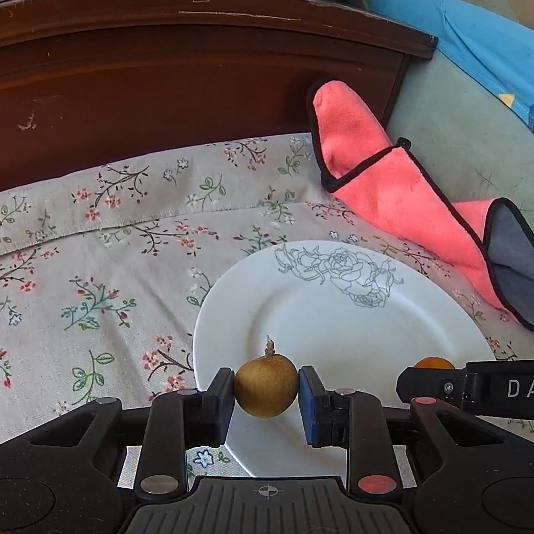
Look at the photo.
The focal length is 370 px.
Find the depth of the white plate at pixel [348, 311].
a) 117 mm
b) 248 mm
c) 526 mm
b
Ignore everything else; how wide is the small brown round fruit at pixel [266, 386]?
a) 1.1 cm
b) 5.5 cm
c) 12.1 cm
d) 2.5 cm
d
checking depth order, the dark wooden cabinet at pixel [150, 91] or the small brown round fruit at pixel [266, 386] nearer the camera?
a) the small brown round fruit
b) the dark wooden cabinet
a
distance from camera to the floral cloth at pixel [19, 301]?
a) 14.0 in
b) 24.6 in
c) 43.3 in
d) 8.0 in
d
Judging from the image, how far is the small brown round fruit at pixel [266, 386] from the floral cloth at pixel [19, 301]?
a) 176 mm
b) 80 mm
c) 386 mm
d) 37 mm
a
